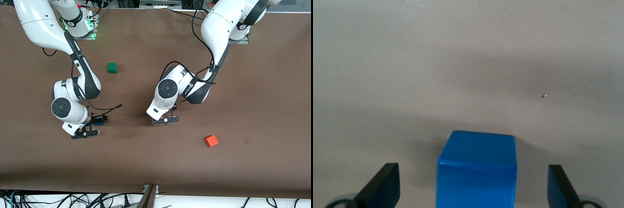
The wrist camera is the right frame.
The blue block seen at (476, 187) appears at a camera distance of 16 cm.
